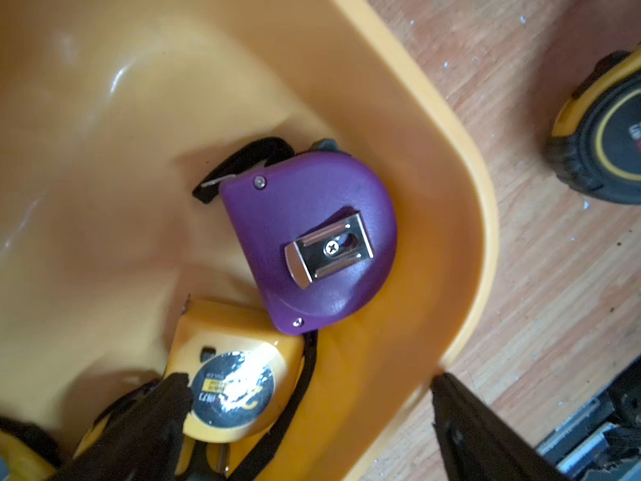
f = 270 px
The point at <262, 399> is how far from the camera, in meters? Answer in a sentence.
The point at <262, 399> lies at roughly 0.121 meters from the camera.
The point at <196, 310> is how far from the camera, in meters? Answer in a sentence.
The point at <196, 310> lies at roughly 0.120 meters from the camera.
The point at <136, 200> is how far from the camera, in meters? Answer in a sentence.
The point at <136, 200> lies at roughly 0.114 meters from the camera.
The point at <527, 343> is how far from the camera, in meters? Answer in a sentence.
The point at <527, 343> lies at roughly 0.201 meters from the camera.
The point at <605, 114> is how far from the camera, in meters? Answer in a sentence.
The point at <605, 114> lies at roughly 0.133 meters from the camera.
